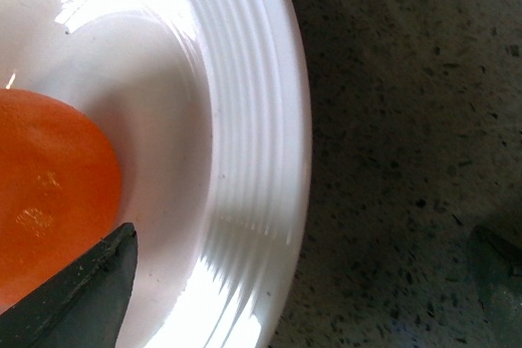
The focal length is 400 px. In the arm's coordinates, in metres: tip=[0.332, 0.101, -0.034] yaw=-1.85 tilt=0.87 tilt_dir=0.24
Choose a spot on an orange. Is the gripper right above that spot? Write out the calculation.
Orange: at (34, 171)
Where the gripper would land: (301, 236)
Offset right in the image ~ -0.072 m
Offset up in the image ~ 0.017 m
Image right, in the arm's axes = (cos(yaw), sin(yaw)) = (cos(-1.85), sin(-1.85)) = (-0.276, -0.961)
Image up, in the arm's axes = (-sin(yaw), cos(yaw)) = (0.961, -0.276)
Move = offset right * image right + offset up * image up = -0.072 * (-0.276, -0.961) + 0.017 * (0.961, -0.276) = (0.036, 0.064) m
Target = tip + move = (0.332, 0.101) + (0.036, 0.064) = (0.368, 0.165) m
Distance to move = sqrt(0.036**2 + 0.064**2) = 0.073 m
Lined up (within 0.02 m)? 0.073 >= 0.02, so no
